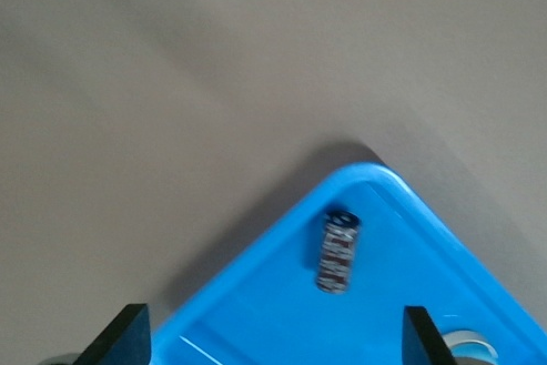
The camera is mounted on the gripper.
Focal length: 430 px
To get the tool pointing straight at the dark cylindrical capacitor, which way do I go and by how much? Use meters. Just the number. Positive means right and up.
(+0.040, +0.003)
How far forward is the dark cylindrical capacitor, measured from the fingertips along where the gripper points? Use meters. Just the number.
0.170
